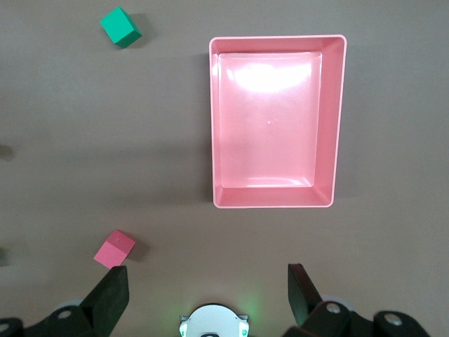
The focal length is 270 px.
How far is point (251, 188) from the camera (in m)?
0.637
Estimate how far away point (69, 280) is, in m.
0.726
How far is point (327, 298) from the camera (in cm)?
72.2
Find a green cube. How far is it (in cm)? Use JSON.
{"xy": [117, 24], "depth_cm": 51.6}
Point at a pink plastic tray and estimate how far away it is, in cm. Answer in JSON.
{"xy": [276, 86], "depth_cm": 58.4}
